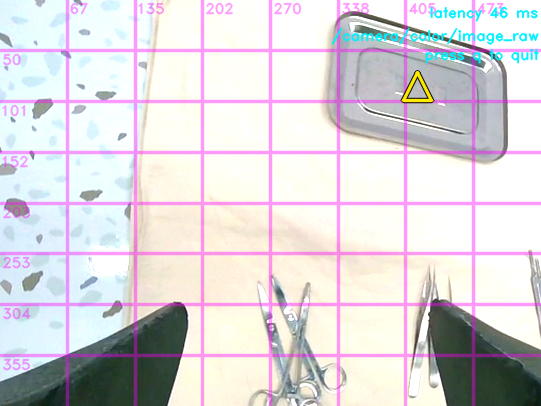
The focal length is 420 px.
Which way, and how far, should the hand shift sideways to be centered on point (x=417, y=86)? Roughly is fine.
Right by 121 millimetres.
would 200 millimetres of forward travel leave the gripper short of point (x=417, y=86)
Yes.
